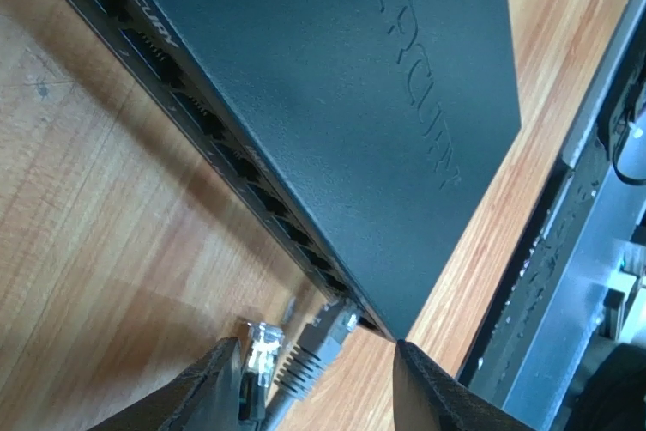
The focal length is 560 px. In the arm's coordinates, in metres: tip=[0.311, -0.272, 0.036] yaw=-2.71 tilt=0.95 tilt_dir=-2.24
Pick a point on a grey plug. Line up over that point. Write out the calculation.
Grey plug: at (320, 347)
Going straight down, the gripper lands at: (263, 331)
Gap right in the image ≈ 0.016 m
Gap up in the image ≈ -0.009 m
Image right, in the arm's axes = (cos(yaw), sin(yaw)) = (cos(-2.71), sin(-2.71)) = (-0.908, -0.418)
Image up, in the arm's axes = (-sin(yaw), cos(yaw)) = (0.418, -0.908)
Move = gap right · image right + gap up · image up = 0.016 · (-0.908, -0.418) + (-0.009) · (0.418, -0.908) = (-0.018, 0.001) m
Goal = tip + move = (0.311, -0.272) + (-0.018, 0.001) = (0.293, -0.271) m
Distance to move = √((-0.018)² + 0.001²) = 0.018 m
Lined up already (within 0.02 m)? 0.018 < 0.02, so yes
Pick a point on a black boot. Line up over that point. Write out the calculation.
Black boot: at (253, 401)
Going straight down, the gripper lands at: (263, 331)
Gap right in the image ≈ -0.010 m
Gap up in the image ≈ -0.016 m
Image right, in the arm's axes = (cos(yaw), sin(yaw)) = (cos(-2.71), sin(-2.71)) = (-0.908, -0.418)
Image up, in the arm's axes = (-sin(yaw), cos(yaw)) = (0.418, -0.908)
Move = gap right · image right + gap up · image up = -0.010 · (-0.908, -0.418) + (-0.016) · (0.418, -0.908) = (0.002, 0.019) m
Goal = tip + move = (0.311, -0.272) + (0.002, 0.019) = (0.313, -0.253) m
Distance to move = √(0.002² + 0.019²) = 0.019 m
Lined up already (within 0.02 m)? 0.019 < 0.02, so yes
